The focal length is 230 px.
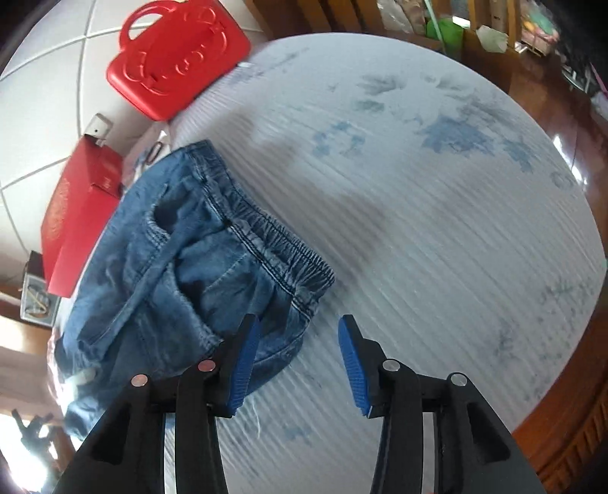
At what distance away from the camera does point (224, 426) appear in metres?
0.17

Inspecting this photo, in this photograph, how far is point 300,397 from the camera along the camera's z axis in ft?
0.53

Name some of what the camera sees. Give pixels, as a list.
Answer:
- red plastic case (175, 64)

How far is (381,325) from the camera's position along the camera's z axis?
0.16m

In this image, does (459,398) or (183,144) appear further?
(183,144)

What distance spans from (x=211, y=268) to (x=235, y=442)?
0.565 ft

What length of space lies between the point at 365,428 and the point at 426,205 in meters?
0.18

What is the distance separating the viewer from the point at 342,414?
0.15 m

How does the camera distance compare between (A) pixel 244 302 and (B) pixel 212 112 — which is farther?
(B) pixel 212 112

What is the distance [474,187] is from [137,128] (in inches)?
34.34

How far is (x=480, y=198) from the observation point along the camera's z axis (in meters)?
0.15

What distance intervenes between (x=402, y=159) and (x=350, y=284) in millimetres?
125

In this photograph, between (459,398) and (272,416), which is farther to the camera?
(272,416)

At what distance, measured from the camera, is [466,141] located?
0.543 feet

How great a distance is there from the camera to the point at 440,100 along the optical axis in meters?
0.19

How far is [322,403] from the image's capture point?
0.504 feet

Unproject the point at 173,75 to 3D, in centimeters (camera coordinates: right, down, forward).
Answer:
(-28.0, -40.3, 34.0)

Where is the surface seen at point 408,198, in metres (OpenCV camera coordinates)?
(0.090, -0.050, 0.175)
